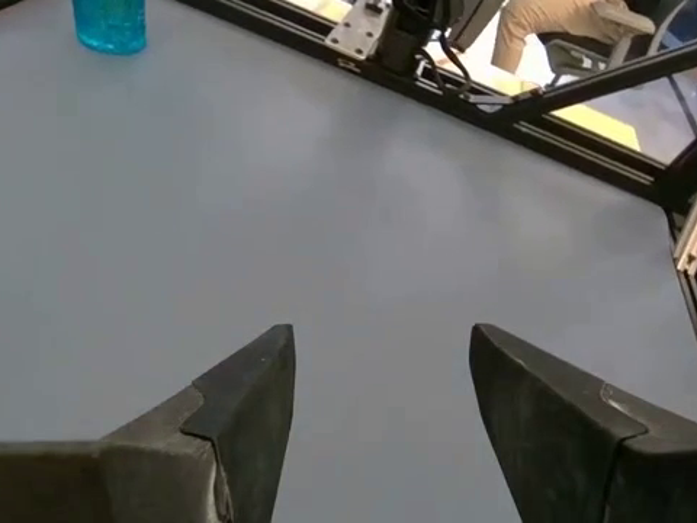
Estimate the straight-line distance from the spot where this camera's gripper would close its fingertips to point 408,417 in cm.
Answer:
21.0

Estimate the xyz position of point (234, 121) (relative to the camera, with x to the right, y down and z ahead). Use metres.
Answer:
(-0.107, -0.132, 0.440)

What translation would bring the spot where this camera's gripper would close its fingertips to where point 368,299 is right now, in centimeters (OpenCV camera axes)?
(0.6, 0.9, 24.3)

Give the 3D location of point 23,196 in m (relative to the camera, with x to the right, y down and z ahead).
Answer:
(-0.226, -0.045, 0.320)

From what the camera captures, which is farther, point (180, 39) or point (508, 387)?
point (180, 39)

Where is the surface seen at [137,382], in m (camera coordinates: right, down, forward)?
(-0.121, 0.069, 0.265)

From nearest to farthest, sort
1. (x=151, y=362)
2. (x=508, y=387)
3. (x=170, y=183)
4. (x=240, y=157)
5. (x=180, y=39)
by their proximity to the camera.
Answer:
(x=508, y=387) → (x=151, y=362) → (x=170, y=183) → (x=240, y=157) → (x=180, y=39)

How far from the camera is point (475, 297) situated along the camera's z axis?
1.265 feet

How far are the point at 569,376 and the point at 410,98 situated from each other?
0.53m

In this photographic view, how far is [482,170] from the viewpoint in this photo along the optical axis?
0.51m

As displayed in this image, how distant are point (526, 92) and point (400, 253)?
0.29m

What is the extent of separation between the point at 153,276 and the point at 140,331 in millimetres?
42

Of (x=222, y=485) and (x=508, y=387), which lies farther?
(x=508, y=387)

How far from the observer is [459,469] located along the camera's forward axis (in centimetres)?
28.8

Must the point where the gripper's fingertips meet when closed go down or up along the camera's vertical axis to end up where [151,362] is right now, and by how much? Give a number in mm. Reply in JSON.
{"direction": "down", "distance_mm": 40}

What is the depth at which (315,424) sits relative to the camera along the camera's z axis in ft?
0.92

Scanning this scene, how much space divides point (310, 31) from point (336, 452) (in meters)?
0.48

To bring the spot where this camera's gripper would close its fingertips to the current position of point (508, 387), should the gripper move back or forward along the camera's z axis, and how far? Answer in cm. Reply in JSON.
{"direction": "back", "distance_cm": 2.3}

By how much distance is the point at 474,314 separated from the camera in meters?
0.37

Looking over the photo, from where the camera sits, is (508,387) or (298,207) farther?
(298,207)

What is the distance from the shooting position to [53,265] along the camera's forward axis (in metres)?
0.29

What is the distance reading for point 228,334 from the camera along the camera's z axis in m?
0.30

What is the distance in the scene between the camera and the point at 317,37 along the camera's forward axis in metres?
0.56

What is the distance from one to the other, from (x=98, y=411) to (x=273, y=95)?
35.0 centimetres

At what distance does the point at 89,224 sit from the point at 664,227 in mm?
589

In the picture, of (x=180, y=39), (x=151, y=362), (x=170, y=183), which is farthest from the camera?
(x=180, y=39)

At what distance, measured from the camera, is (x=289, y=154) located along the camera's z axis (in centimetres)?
43.3
